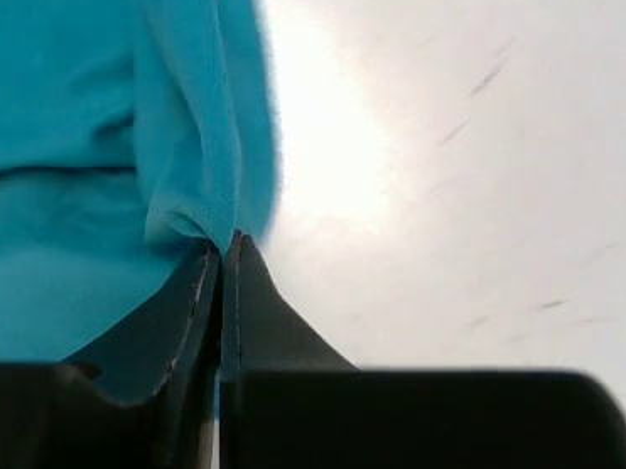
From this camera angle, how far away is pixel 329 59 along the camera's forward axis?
1.187 feet

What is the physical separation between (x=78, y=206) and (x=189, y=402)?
0.296 m

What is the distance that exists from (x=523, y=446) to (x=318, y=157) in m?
0.334

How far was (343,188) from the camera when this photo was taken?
36.5 centimetres

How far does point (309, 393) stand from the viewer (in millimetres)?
34

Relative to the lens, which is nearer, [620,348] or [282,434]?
[282,434]

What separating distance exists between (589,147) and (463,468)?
0.382m

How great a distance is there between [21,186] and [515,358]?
0.278 m

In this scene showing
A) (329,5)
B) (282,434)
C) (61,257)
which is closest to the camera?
(282,434)

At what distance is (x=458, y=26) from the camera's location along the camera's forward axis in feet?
1.211

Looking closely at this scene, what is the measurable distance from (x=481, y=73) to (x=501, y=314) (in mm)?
134

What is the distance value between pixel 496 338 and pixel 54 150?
25.4 centimetres

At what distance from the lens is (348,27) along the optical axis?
36.2 cm

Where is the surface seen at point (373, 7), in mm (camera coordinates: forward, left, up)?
(364, -34, 127)

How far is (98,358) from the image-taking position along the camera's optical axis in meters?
0.079

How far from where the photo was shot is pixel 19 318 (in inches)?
11.96

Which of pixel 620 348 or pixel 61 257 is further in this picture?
pixel 620 348

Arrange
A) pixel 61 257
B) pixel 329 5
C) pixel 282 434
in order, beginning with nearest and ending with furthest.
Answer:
1. pixel 282 434
2. pixel 61 257
3. pixel 329 5

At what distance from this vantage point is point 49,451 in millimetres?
33

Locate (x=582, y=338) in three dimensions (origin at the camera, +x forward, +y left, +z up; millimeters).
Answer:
(383, -148, -56)

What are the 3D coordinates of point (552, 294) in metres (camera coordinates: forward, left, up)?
(0.380, -0.131, -0.032)

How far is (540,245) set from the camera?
378 mm

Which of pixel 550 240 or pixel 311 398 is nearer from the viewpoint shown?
pixel 311 398
